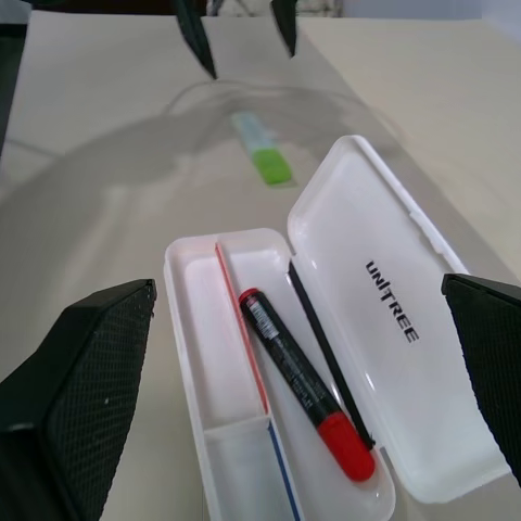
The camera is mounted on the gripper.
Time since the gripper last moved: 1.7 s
Can you estimate how wide the red marker seen at 302,379 actually is? Use a full sentence. -> For the red marker seen at 302,379, the width is 16 millimeters.
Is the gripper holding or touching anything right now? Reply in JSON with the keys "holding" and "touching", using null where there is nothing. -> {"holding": null, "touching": null}
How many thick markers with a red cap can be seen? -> Just one
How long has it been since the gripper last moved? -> The gripper last moved 1.7 s ago.
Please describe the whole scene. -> An open white case with UNITREE printed on its lid sits on a pale tabletop, with a few pens or sticks and a marker inside. A small green and pale, translucent-looking item lies on the table behind it. Dark gripper fingers show at the left and right edges, and two dark pointed tips poke in at the top.
